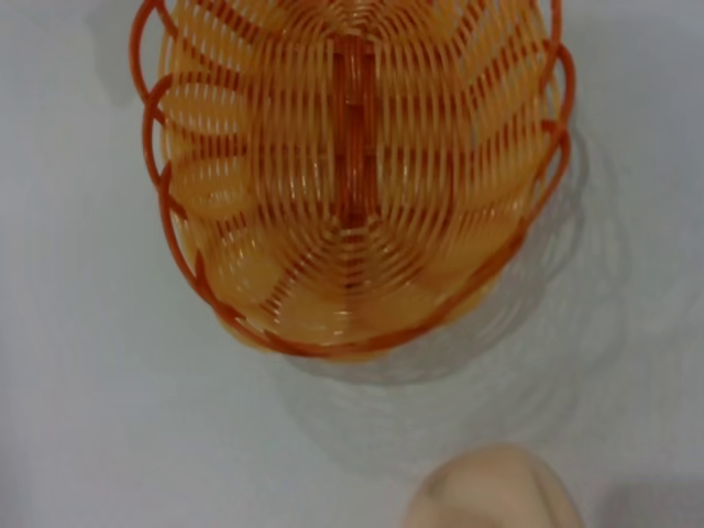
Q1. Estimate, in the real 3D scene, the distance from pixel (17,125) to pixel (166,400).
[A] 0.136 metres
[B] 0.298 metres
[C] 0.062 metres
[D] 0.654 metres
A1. A

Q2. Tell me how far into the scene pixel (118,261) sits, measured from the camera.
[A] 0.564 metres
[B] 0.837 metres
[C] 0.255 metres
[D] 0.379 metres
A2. C

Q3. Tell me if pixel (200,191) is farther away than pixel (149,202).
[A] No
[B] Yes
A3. A

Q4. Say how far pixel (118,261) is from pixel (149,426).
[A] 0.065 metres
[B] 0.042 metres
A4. A

